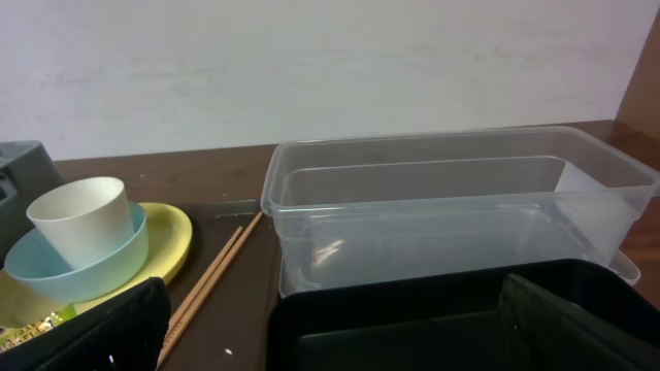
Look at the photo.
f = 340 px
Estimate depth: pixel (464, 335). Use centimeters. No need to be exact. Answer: I'd estimate 26 cm.
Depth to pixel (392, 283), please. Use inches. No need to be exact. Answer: Around 10 in.
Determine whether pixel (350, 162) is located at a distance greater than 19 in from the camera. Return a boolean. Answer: False
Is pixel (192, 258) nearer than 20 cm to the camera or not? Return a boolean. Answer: False
